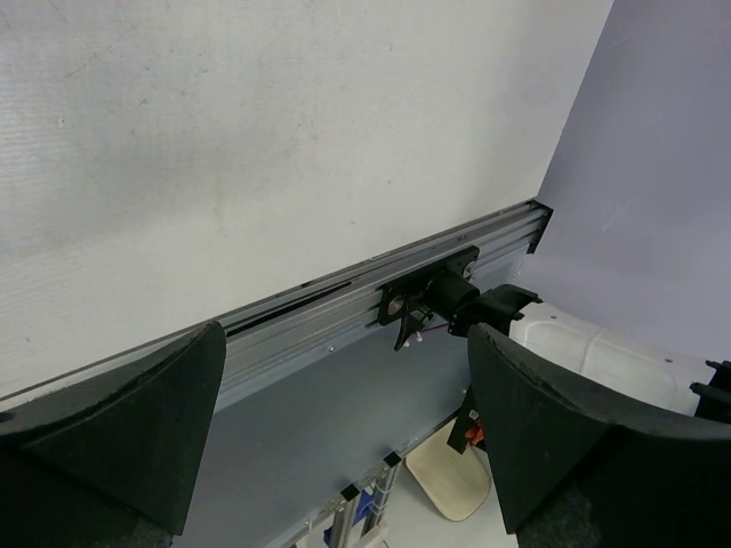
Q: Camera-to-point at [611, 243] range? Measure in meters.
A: 0.742 metres.
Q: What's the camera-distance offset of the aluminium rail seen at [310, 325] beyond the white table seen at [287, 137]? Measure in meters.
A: 0.157 metres.
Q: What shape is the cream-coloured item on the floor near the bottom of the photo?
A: It is roughly a rectangle with rounded corners.
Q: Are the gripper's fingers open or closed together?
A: The fingers are open, with a wide gap between them.
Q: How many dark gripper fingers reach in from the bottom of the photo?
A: Two dark gripper fingers reach in from the bottom.
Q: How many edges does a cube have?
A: A cube has 12 edges.
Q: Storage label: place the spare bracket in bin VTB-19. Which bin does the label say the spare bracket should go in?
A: The spare bracket should go in bin VTB-19.
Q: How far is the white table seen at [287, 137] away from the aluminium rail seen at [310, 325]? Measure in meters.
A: 0.228 metres.
